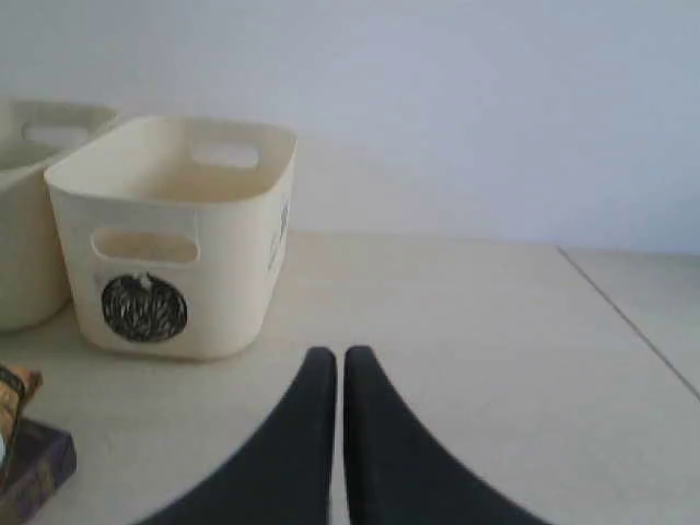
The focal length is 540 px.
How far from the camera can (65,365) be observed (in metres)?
0.439

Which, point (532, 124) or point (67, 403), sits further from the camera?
point (532, 124)

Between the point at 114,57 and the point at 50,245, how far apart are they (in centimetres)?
25.1

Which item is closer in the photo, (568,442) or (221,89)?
(568,442)

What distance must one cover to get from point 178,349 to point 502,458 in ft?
0.869

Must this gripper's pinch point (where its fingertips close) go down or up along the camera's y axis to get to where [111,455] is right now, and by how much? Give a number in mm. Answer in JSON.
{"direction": "down", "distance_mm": 112}

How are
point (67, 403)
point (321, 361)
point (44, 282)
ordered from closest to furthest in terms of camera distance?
point (321, 361)
point (67, 403)
point (44, 282)

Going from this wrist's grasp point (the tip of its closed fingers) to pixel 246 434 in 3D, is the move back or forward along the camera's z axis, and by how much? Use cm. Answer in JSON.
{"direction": "forward", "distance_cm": 26.7}

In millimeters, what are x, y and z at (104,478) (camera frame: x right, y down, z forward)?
(-155, 152, 346)

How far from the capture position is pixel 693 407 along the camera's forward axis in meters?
0.451

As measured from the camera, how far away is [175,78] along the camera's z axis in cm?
61.2

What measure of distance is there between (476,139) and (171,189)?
36.7cm

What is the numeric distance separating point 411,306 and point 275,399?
194 mm

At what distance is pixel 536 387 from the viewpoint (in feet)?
1.503

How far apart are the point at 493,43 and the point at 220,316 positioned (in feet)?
1.391

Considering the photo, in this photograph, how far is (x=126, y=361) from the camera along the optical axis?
0.449 m

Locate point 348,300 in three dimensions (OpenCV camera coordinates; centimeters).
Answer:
(0.0, 6.4, 56.2)

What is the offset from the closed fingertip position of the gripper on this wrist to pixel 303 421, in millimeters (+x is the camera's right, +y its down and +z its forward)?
(-7, -3, -36)

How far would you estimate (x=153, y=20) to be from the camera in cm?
58.3

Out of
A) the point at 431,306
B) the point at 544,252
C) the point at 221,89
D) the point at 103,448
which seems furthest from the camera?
the point at 544,252

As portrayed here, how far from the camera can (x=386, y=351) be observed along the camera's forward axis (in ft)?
1.600

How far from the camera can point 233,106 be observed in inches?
24.74

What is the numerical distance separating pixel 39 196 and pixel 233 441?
245 mm

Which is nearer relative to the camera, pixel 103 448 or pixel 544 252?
pixel 103 448

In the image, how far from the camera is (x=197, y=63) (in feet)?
1.985

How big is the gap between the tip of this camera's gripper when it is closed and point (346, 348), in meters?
0.372

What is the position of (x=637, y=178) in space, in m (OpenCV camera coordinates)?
(0.367, -0.076, 0.693)
